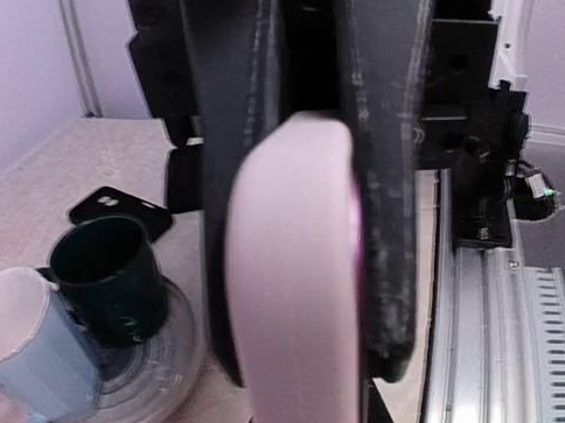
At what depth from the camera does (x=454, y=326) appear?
32.6 cm

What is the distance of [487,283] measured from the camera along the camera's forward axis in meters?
0.36

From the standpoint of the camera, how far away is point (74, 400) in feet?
0.82

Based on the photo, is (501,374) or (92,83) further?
(92,83)

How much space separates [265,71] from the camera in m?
0.06

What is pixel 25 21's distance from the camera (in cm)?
63.0

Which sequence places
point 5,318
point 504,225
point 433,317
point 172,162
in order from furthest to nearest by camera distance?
point 172,162
point 504,225
point 433,317
point 5,318

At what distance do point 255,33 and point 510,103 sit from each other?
14.97 inches

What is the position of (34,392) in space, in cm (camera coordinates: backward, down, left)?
(-22.0, 12.0, 16.4)

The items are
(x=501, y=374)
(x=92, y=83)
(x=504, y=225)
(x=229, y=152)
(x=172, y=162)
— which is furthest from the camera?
(x=92, y=83)

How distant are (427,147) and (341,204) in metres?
0.08

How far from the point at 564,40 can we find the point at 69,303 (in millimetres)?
713

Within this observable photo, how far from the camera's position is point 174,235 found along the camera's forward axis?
46.4cm

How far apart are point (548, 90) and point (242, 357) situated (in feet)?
2.23

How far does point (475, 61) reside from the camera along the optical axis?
9.7cm

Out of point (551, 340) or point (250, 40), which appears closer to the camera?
point (250, 40)

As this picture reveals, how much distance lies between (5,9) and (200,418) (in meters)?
0.75

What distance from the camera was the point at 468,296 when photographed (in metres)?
0.35

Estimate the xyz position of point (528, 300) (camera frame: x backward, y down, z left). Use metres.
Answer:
(-0.330, 0.086, -0.226)

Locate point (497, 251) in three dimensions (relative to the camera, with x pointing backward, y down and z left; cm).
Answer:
(-38.3, 4.3, -22.0)

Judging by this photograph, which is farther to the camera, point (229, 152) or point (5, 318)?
point (5, 318)

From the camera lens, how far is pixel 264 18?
67 mm

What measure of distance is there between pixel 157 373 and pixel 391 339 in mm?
309
